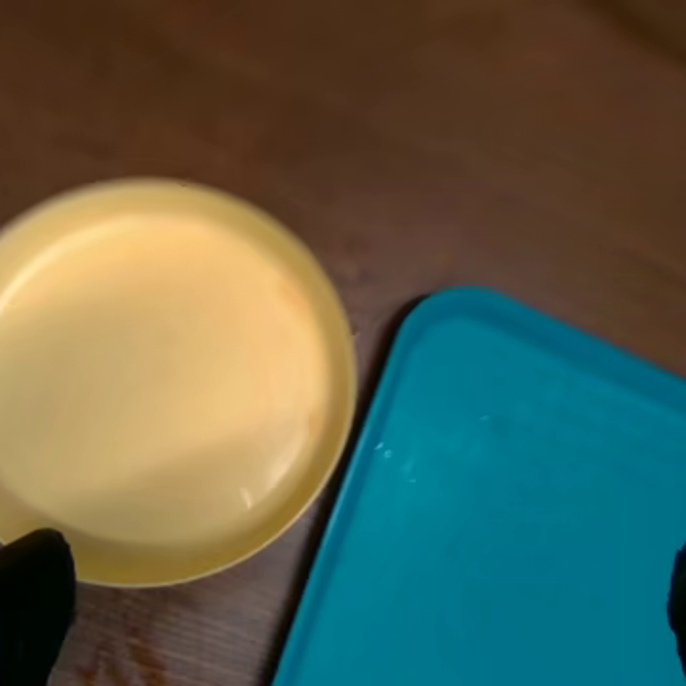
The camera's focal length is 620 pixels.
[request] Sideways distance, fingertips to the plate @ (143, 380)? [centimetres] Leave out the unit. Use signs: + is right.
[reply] -10.9
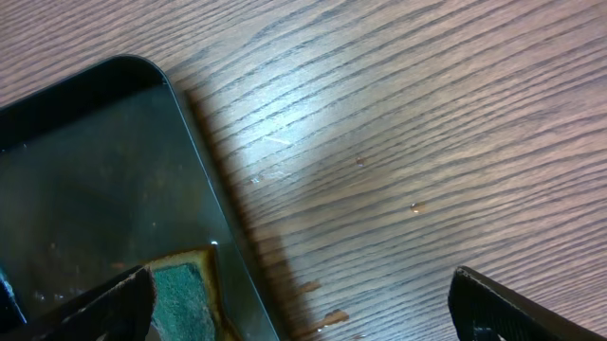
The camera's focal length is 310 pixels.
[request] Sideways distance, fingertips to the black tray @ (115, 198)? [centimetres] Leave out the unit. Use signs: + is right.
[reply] -12.5
